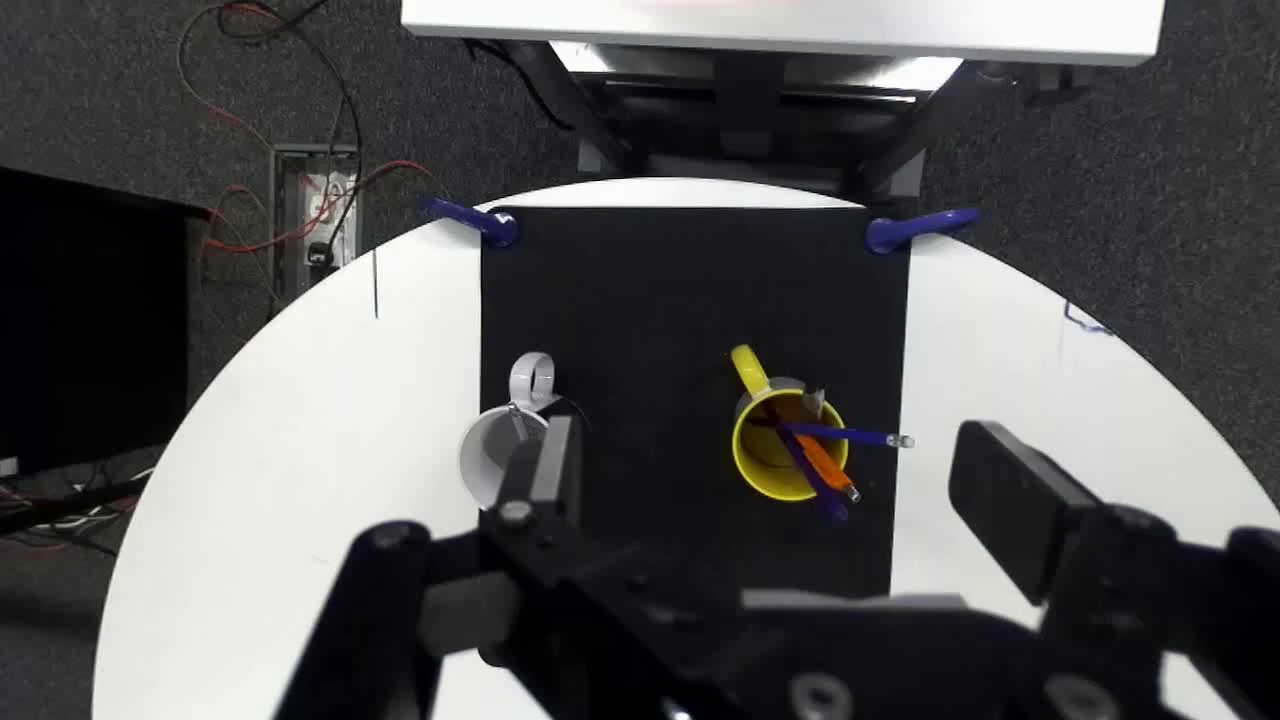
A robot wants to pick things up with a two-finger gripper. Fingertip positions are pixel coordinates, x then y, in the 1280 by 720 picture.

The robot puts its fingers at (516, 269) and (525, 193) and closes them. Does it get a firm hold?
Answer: No

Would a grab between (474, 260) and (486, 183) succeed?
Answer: Yes

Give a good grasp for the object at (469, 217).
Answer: [[470, 236], [476, 195]]

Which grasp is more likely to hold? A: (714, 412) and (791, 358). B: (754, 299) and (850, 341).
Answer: A

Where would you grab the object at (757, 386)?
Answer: [[727, 367], [785, 390]]

